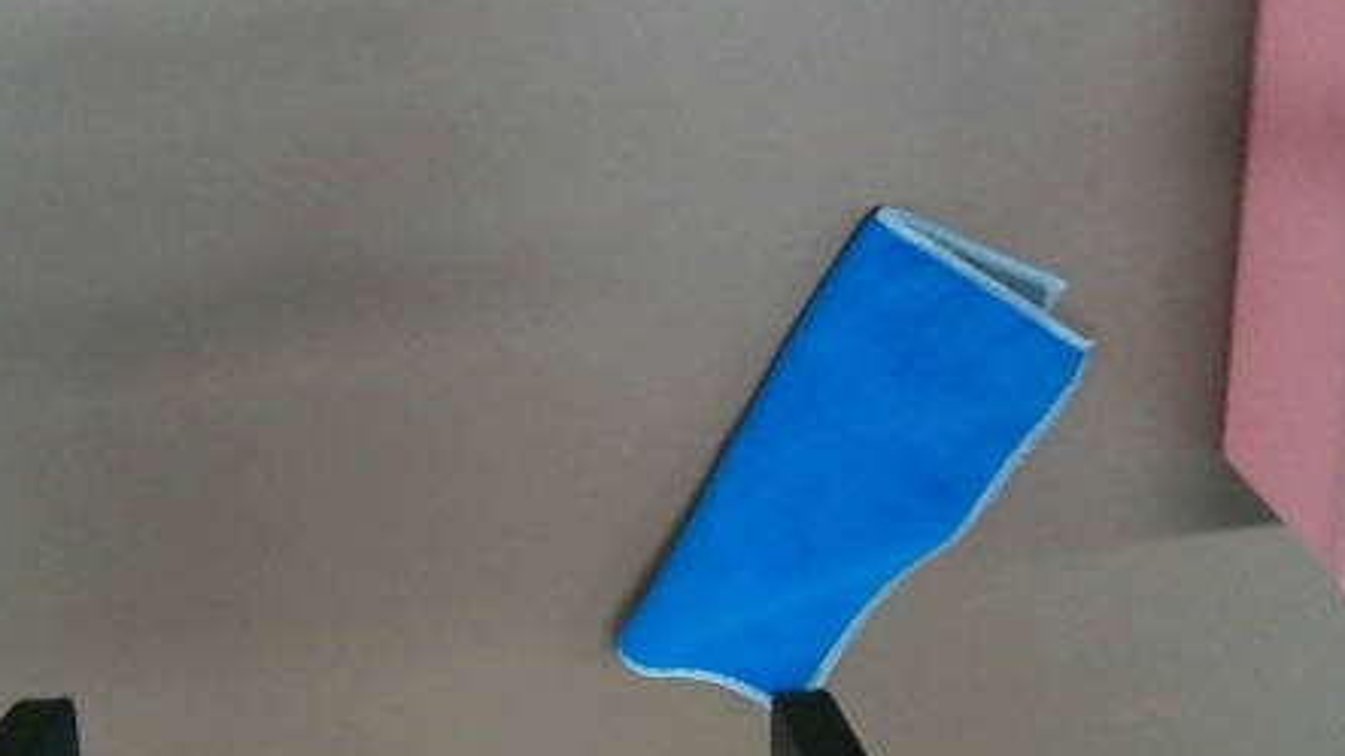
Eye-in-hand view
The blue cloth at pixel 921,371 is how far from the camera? Approximately 0.518 meters
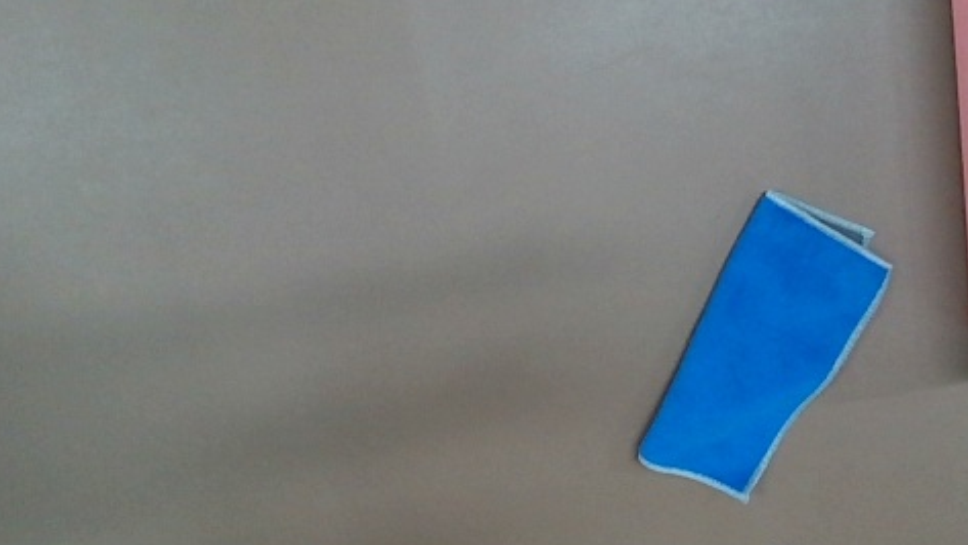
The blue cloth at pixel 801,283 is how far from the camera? Approximately 0.638 meters
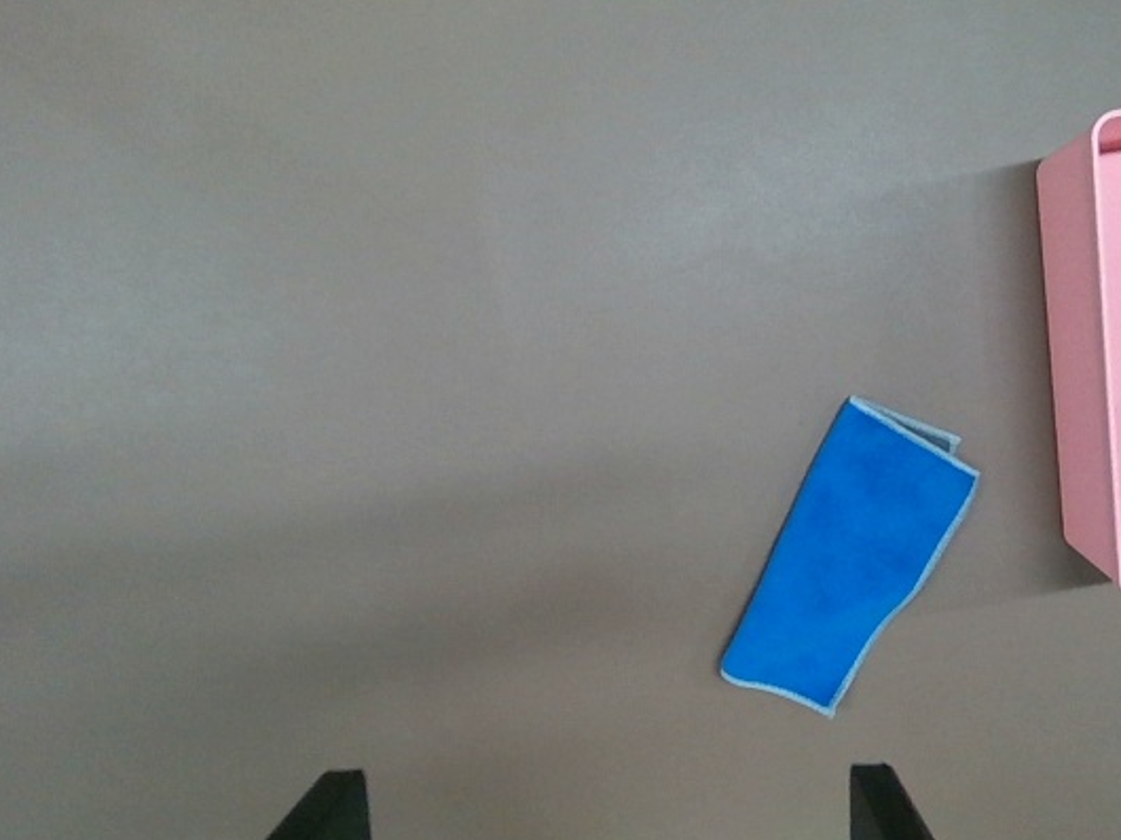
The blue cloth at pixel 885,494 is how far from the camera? Approximately 0.642 meters
